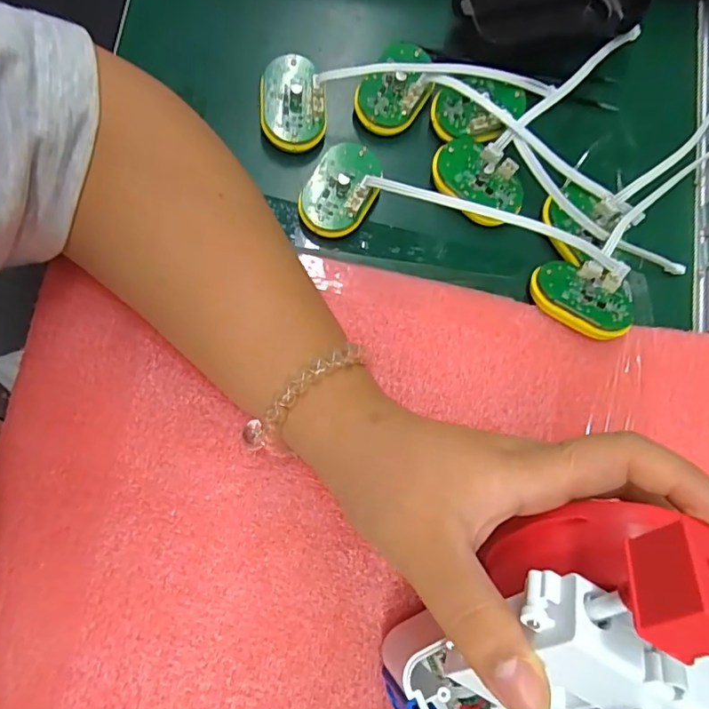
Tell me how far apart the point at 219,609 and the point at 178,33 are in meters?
0.348

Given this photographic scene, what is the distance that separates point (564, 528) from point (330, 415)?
0.293 ft

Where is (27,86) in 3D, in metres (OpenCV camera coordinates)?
(-0.120, -0.097, 0.183)

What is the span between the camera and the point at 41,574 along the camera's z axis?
21.5 centimetres

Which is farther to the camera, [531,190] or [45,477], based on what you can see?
[531,190]

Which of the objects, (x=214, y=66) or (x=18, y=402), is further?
(x=214, y=66)

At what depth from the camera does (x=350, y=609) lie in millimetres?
228

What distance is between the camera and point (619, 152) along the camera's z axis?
1.027 ft

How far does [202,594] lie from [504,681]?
0.145m

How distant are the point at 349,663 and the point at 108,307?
20.9 centimetres

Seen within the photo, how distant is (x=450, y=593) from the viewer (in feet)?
0.473

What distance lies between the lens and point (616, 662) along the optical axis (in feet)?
0.415

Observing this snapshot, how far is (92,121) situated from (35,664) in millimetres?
233

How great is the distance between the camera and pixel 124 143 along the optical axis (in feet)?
0.665

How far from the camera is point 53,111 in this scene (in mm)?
187

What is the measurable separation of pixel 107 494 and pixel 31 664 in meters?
0.079

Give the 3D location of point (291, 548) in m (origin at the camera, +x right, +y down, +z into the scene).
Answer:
(-0.030, 0.093, 0.230)

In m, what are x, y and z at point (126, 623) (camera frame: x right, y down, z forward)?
(-0.104, 0.123, 0.214)

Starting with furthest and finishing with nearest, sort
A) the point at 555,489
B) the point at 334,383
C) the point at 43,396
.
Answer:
1. the point at 43,396
2. the point at 334,383
3. the point at 555,489

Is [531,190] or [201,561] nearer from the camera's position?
[201,561]

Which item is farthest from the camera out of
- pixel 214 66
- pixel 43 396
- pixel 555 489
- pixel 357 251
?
pixel 214 66

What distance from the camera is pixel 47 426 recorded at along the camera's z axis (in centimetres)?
23.0

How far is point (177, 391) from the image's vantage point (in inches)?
9.56
